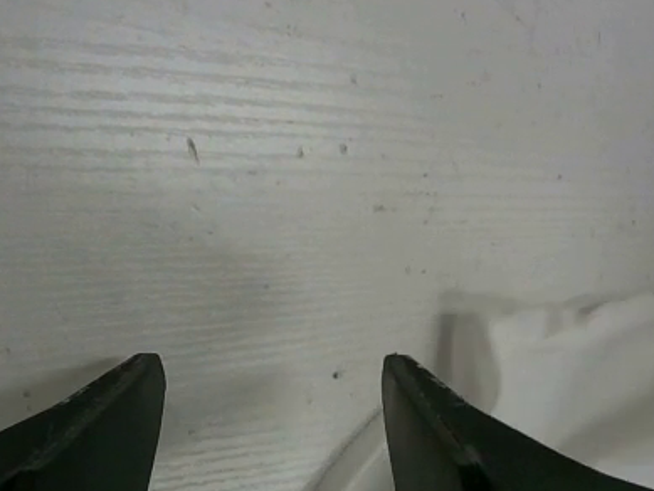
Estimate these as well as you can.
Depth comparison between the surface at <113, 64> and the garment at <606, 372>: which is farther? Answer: the garment at <606, 372>
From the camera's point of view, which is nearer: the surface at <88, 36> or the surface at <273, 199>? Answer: the surface at <88, 36>
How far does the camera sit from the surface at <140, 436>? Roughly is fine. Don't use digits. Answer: thirteen centimetres
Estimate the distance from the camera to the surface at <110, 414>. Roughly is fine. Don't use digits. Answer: eleven centimetres
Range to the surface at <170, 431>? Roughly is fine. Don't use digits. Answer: sixteen centimetres
